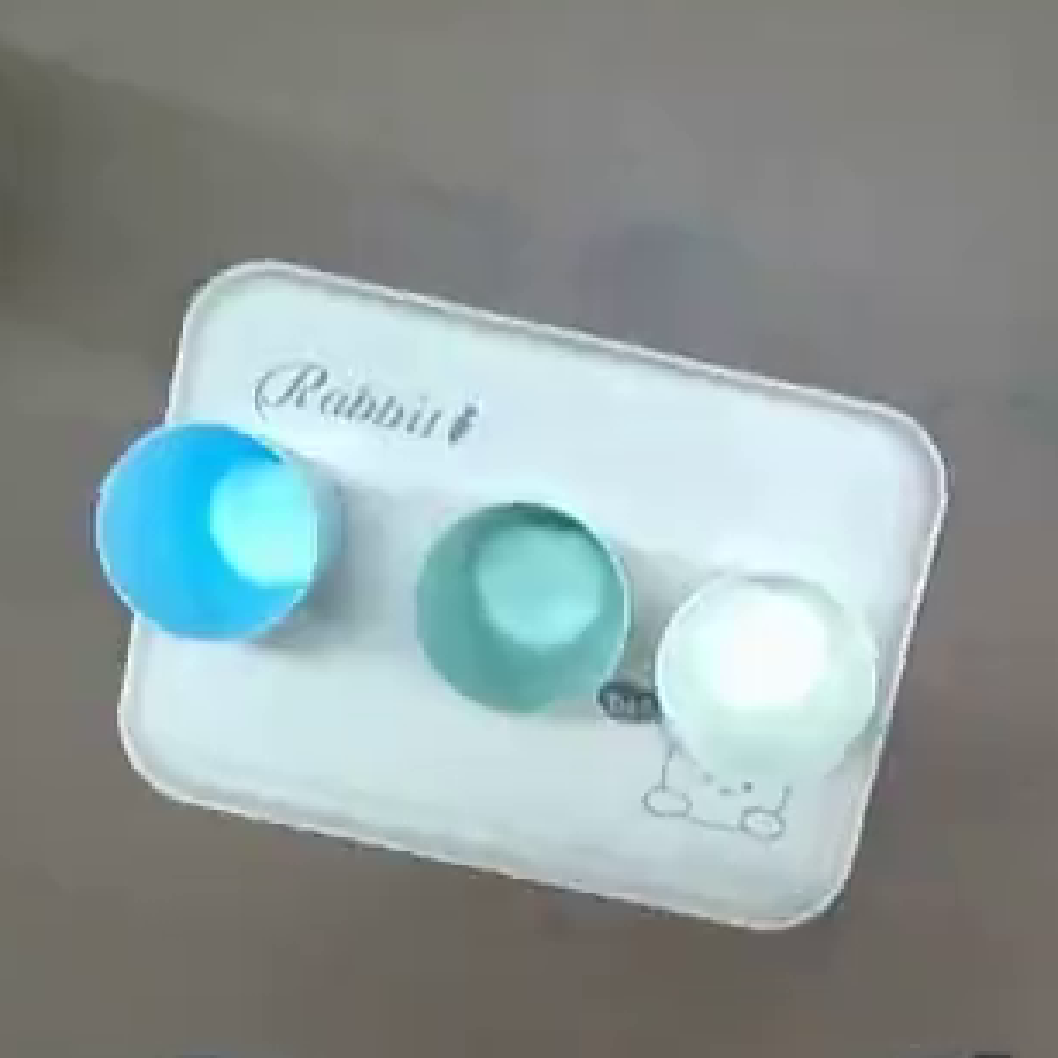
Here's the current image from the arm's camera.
Give your best guess for how wide the green cup @ [522, 591] is. Use millimetres. Format: JSON

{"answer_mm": 82}

Kindly provide the distance between the white tray @ [704, 470] and the green cup @ [522, 591]. Use millimetres. Format: JSON

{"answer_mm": 87}

